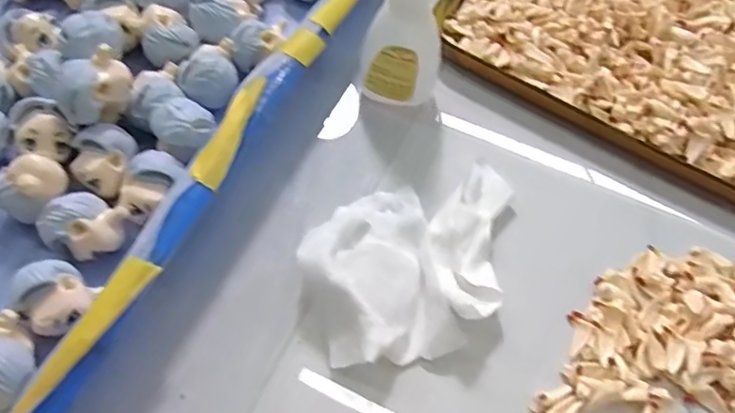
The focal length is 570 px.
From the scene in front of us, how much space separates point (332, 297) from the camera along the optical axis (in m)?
0.198

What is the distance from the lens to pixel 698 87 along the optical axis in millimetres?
249

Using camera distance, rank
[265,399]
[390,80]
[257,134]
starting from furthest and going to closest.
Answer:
[390,80] → [257,134] → [265,399]

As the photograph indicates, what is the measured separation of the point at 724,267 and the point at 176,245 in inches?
8.26

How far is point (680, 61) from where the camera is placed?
259mm

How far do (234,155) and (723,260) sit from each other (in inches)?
7.73

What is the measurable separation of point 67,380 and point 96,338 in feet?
0.045

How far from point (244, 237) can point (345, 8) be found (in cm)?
11.3

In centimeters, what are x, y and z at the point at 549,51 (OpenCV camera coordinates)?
(8.5, -7.3, 26.7)

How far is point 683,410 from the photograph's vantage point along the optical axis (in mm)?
200

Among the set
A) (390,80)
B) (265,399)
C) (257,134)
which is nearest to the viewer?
(265,399)

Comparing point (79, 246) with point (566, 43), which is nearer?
point (79, 246)

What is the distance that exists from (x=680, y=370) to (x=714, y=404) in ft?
0.051

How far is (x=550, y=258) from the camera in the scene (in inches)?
9.25

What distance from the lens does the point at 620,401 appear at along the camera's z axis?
197 millimetres

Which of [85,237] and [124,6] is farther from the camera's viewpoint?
[124,6]

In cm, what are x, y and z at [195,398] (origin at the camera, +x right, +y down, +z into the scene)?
(-5.9, 6.6, 19.4)

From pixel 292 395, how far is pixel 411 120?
130 millimetres

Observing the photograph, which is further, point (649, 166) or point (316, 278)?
point (649, 166)

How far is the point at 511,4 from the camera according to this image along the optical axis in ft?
0.910

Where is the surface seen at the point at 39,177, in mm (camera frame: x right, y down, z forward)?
(-115, -10, 200)

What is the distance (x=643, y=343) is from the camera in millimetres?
206

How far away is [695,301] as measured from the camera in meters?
0.214
